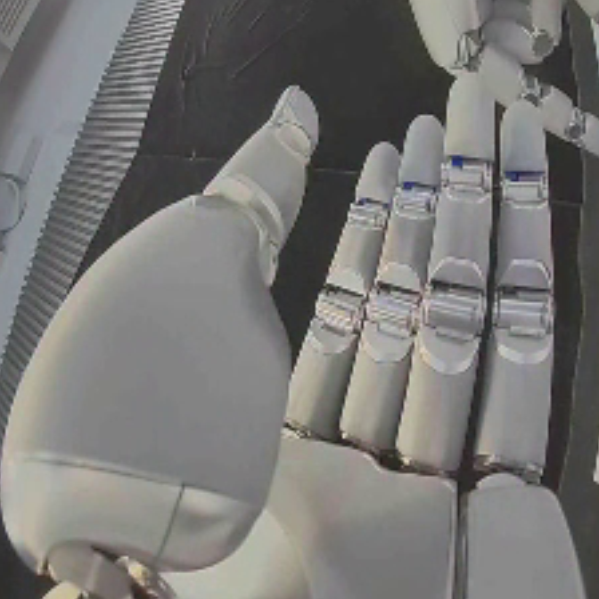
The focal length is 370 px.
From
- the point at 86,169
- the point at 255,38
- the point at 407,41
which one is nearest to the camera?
the point at 407,41

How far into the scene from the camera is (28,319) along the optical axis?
1402 millimetres

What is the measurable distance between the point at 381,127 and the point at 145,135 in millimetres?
822

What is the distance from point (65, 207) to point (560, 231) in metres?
1.789

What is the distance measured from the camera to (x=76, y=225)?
4.415 feet

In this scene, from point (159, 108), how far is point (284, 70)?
501mm

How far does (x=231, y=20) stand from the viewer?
1053mm

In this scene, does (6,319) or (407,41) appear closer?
(407,41)

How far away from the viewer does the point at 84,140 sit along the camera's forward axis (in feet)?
4.665

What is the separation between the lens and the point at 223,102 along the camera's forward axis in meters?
1.012

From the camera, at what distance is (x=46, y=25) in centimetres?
151.9

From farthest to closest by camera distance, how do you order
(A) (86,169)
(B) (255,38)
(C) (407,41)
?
(A) (86,169) > (B) (255,38) > (C) (407,41)

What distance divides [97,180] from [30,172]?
0.723 m

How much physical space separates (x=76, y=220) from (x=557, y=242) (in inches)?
65.11

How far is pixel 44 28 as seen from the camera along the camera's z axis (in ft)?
4.970

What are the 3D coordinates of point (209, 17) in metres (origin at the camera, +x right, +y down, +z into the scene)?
(-0.312, -0.800, 1.099)

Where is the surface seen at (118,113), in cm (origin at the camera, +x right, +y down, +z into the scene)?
(-76.5, -61.8, 132.7)

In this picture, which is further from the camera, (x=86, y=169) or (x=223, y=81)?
(x=86, y=169)

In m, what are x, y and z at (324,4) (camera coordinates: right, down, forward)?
(0.087, -0.685, 0.914)

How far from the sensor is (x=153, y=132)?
112.9cm

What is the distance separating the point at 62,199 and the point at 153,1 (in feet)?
2.868

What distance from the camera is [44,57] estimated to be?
1.546 meters

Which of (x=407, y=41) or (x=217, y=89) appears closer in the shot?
(x=407, y=41)
